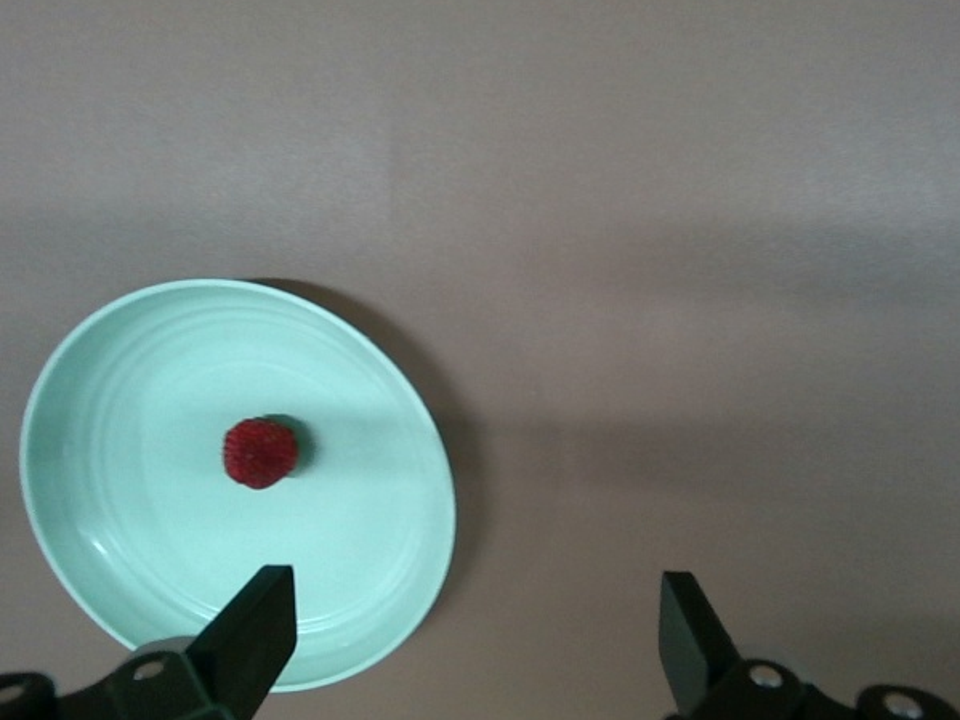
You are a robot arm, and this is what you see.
- Work out where to send the fingers, relative to themselves, to reach the pale green plate at (95, 396). Round it.
- 19 cm to the left, 4 cm up and 12 cm forward, gripper frame.
